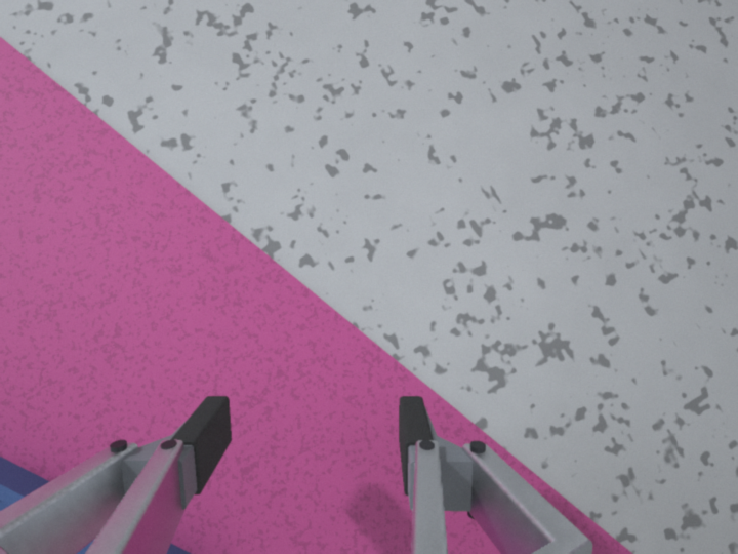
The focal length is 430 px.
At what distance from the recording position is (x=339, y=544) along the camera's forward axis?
0.199m

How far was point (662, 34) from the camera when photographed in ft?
0.864

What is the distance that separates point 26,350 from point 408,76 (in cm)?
24.2

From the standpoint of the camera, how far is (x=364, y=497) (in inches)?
8.02

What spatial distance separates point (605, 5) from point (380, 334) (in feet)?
0.799

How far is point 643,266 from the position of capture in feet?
0.771

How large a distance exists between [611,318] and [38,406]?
0.286 meters

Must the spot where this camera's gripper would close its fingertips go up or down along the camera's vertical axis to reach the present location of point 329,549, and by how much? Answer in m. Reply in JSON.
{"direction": "down", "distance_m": 0.071}

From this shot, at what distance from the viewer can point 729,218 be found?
0.244m

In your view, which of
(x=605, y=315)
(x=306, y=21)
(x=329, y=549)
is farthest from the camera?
(x=306, y=21)

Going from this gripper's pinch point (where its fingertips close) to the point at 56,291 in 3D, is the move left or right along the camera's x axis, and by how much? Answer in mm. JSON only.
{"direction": "left", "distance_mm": 132}

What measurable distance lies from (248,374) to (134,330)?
0.195 ft

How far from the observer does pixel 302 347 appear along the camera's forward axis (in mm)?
214

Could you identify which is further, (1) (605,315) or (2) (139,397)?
(1) (605,315)

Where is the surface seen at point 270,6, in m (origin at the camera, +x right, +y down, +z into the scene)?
(-0.057, -0.156, 0.249)

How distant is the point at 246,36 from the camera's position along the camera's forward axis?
24.5 centimetres

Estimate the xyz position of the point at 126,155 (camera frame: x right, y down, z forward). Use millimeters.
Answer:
(-127, -64, 226)

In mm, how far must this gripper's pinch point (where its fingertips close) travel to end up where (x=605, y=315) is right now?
162

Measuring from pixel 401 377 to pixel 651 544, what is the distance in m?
0.145

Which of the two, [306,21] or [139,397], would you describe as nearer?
[139,397]

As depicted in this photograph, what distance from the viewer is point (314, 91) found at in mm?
241

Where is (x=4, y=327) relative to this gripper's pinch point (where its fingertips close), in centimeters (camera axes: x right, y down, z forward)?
(-15.4, -3.0, 4.1)

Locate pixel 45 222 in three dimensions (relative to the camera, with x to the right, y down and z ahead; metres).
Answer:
(-0.163, -0.028, 0.217)

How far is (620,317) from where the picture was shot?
22.9 cm

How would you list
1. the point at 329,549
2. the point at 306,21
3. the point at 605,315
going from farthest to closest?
1. the point at 306,21
2. the point at 605,315
3. the point at 329,549

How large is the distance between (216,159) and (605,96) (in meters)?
0.224
